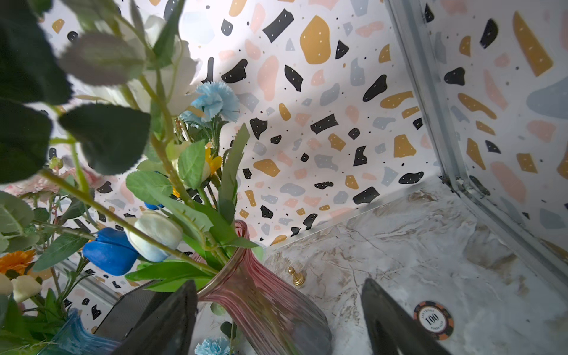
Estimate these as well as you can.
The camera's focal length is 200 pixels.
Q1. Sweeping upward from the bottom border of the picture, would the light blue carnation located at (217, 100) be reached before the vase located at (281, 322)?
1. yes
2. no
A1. 2

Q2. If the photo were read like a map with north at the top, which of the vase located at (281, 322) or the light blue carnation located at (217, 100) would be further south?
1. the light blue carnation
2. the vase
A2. 2

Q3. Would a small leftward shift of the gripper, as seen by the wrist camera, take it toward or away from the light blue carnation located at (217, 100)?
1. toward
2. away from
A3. 1

